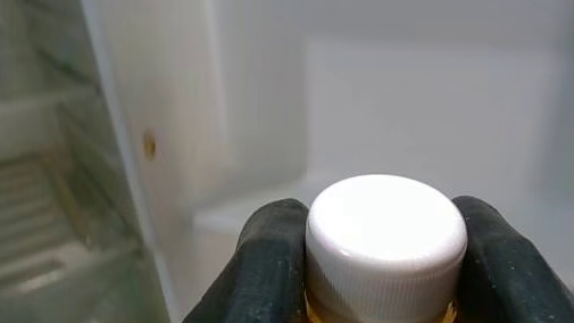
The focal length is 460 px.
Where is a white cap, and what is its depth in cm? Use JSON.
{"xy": [384, 234], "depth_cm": 7.6}
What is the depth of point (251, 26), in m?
0.286
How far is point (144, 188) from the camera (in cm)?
27.9
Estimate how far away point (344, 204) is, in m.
0.083
